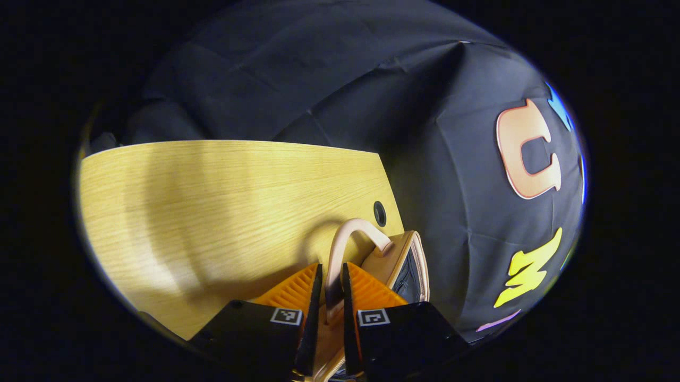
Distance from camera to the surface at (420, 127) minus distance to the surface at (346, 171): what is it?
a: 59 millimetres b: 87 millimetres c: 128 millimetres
b
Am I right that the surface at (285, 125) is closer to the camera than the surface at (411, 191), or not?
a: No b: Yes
a
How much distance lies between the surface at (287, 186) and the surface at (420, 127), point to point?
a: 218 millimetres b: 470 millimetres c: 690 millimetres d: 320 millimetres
d
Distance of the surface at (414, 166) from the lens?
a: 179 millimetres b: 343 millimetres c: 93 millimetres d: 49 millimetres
b
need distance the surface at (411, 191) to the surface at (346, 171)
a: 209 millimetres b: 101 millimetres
a
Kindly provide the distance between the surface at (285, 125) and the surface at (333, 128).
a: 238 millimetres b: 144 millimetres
b
